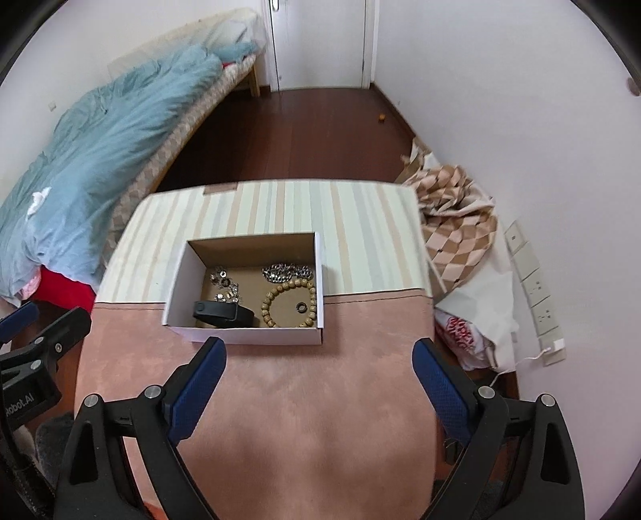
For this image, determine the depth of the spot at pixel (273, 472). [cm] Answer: 21.4 cm, roughly.
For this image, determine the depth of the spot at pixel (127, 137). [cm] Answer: 43.9 cm, roughly.
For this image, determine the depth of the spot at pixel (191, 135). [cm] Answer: 76.0 cm, roughly.
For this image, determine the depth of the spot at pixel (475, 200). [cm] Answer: 66.6 cm, roughly.
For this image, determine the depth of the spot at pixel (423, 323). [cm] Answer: 30.5 cm, roughly.
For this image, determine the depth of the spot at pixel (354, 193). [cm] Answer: 42.7 cm, roughly.
